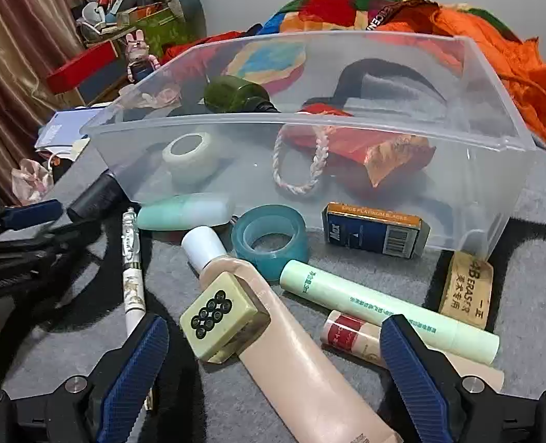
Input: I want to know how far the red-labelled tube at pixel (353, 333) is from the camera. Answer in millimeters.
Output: Roughly 120 mm.
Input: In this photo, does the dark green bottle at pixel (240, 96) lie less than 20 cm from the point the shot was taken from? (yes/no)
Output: No.
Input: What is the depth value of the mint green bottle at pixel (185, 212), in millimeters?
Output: Roughly 179 mm.
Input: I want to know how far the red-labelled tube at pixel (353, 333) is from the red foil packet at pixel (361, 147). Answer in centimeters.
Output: Roughly 7.6 cm.
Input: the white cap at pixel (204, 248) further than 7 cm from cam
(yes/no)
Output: Yes.
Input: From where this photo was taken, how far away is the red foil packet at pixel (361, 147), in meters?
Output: Roughly 0.126 m.
